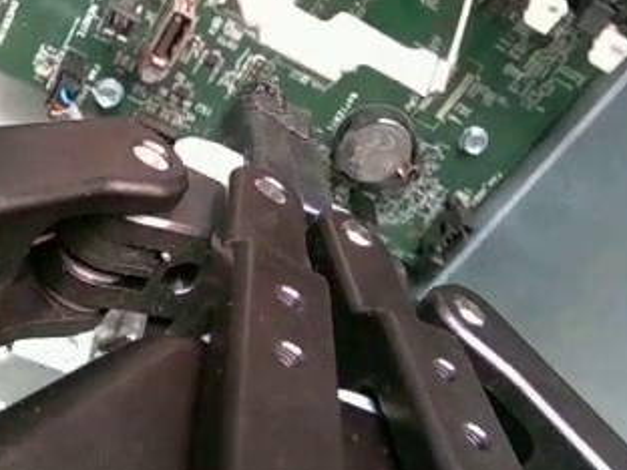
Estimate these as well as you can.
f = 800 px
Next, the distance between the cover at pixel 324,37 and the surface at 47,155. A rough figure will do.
~7 centimetres
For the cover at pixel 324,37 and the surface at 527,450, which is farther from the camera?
The cover at pixel 324,37
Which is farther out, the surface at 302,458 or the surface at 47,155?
The surface at 47,155
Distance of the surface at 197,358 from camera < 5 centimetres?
No
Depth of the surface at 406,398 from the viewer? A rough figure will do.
~10 centimetres
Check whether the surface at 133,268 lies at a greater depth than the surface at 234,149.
No
